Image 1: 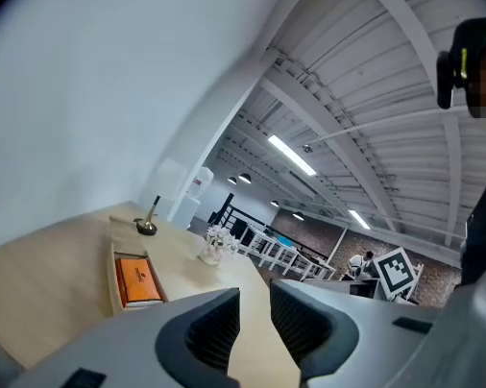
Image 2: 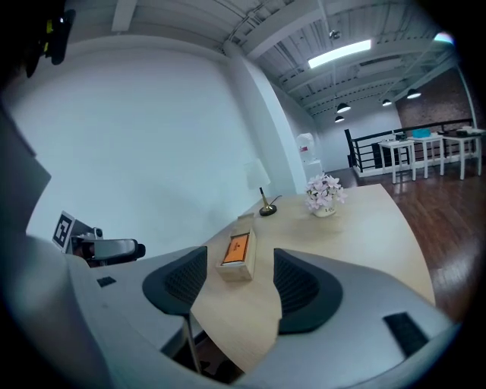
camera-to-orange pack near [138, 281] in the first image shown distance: 26 cm
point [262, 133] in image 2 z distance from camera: 121 cm
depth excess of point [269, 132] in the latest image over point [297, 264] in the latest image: 110 cm
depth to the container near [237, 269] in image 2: 33 cm
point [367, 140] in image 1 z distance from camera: 184 cm
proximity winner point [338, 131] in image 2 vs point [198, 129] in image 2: Point [198, 129] in image 2
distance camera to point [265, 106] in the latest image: 107 cm
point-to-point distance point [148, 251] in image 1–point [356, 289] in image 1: 67 cm
